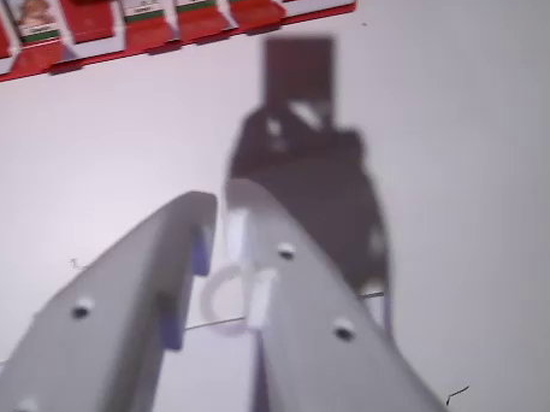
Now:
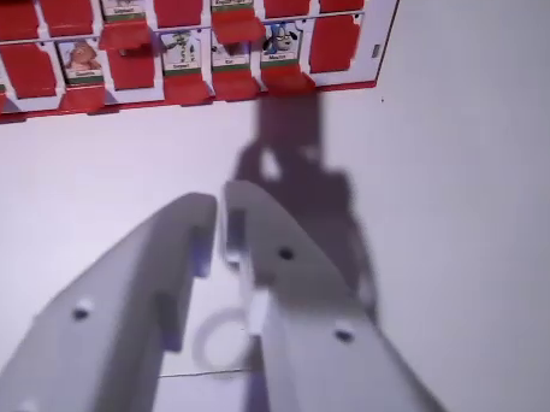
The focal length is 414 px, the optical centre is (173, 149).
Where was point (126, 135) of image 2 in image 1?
[96, 93]
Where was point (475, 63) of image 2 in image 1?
out of view
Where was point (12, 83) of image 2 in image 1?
out of view
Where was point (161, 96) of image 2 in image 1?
[124, 46]
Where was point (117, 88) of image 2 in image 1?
[75, 41]
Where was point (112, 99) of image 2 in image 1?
[71, 54]
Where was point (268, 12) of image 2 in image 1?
out of view
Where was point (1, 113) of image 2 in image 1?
out of view
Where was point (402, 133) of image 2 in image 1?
[388, 59]
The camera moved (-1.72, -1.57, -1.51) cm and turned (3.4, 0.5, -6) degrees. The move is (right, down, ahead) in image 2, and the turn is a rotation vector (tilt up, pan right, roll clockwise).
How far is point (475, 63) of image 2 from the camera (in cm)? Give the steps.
Same point in image 1: out of view, so can't triangulate
Depth by eye ≈ 28.9 cm
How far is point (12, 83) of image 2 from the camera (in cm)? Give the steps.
Same point in image 1: out of view, so can't triangulate
Depth by eye ≈ 26.2 cm
